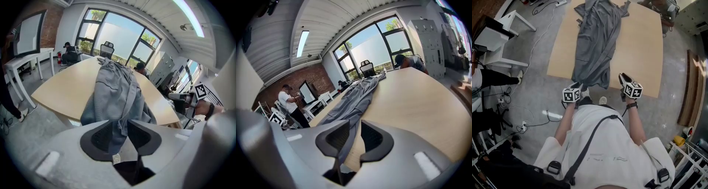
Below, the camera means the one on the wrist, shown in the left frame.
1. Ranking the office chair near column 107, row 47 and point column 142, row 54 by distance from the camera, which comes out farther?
point column 142, row 54
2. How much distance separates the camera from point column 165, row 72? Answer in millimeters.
~1925 mm
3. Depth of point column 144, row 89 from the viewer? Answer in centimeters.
~50.3 cm
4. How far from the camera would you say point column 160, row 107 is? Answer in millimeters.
~377 mm
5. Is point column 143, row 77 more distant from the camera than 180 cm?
no
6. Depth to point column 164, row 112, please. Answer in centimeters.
~34.2 cm
